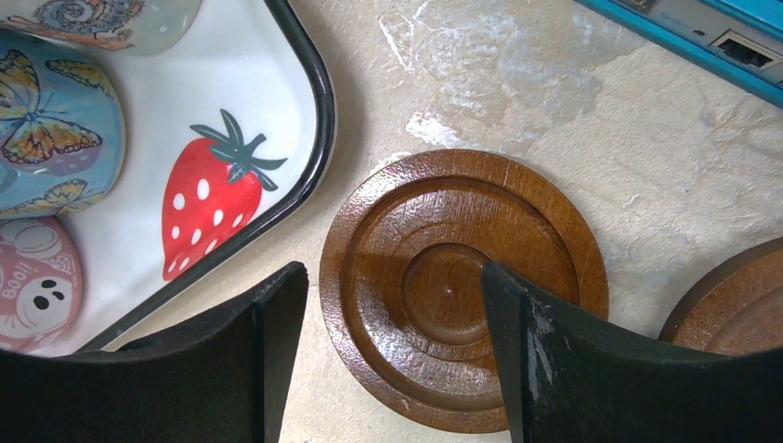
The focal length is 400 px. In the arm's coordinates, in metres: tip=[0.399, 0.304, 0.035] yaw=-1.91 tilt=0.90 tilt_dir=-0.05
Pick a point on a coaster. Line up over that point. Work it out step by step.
Coaster: pixel (455, 209)
Spot straight below the gripper: (402, 265)
Offset right in the image ≈ 0.021 m
Offset up in the image ≈ 0.021 m
Image right, in the arm's axes = (cos(yaw), sin(yaw)) = (cos(-1.91), sin(-1.91)) = (-0.333, -0.943)
Image up, in the arm's axes = (-sin(yaw), cos(yaw)) = (0.943, -0.333)
Move = offset right × image right + offset up × image up = 0.021 × (-0.333, -0.943) + 0.021 × (0.943, -0.333) = (0.013, -0.027) m
Goal = tip + move = (0.399, 0.304) + (0.013, -0.027) = (0.412, 0.277) m
Length of the move = √(0.013² + (-0.027)²) = 0.030 m
Already lined up (within 0.02 m)? 0.030 ≥ 0.02, so no
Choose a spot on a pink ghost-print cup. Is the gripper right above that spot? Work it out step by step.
Pink ghost-print cup: pixel (39, 260)
Spot straight below the gripper: (402, 265)
Offset right in the image ≈ -0.184 m
Offset up in the image ≈ -0.004 m
Image right, in the arm's axes = (cos(yaw), sin(yaw)) = (cos(-1.91), sin(-1.91)) = (-0.333, -0.943)
Image up, in the arm's axes = (-sin(yaw), cos(yaw)) = (0.943, -0.333)
Move = offset right × image right + offset up × image up = -0.184 × (-0.333, -0.943) + (-0.004) × (0.943, -0.333) = (0.058, 0.175) m
Goal = tip + move = (0.399, 0.304) + (0.058, 0.175) = (0.457, 0.479) m
Length of the move = √(0.058² + 0.175²) = 0.184 m
Lined up (within 0.02 m)? 0.184 ≥ 0.02, so no
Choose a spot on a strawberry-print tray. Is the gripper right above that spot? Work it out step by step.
Strawberry-print tray: pixel (226, 99)
Spot straight below the gripper: (402, 265)
Offset right in the image ≈ -0.083 m
Offset up in the image ≈ 0.071 m
Image right, in the arm's axes = (cos(yaw), sin(yaw)) = (cos(-1.91), sin(-1.91)) = (-0.333, -0.943)
Image up, in the arm's axes = (-sin(yaw), cos(yaw)) = (0.943, -0.333)
Move = offset right × image right + offset up × image up = -0.083 × (-0.333, -0.943) + 0.071 × (0.943, -0.333) = (0.095, 0.055) m
Goal = tip + move = (0.399, 0.304) + (0.095, 0.055) = (0.494, 0.359) m
Length of the move = √(0.095² + 0.055²) = 0.110 m
Lined up (within 0.02 m)? 0.110 ≥ 0.02, so no
